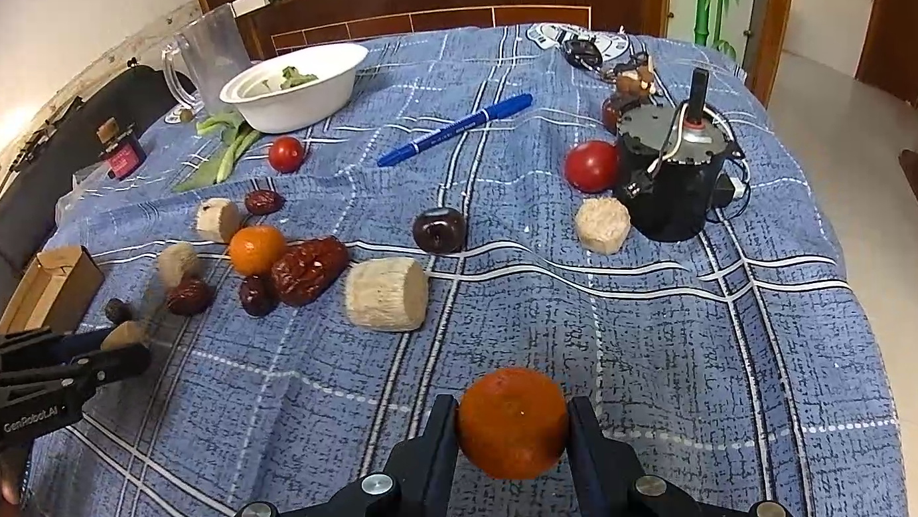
[request] i wonder if the dimpled orange mandarin at pixel [513, 422] is wider than 5cm
Return a boolean.
[reply] False
[request] Estimate the distance from the camera to the dimpled orange mandarin at pixel [513, 422]. Use cm.
[reply] 10.3cm.
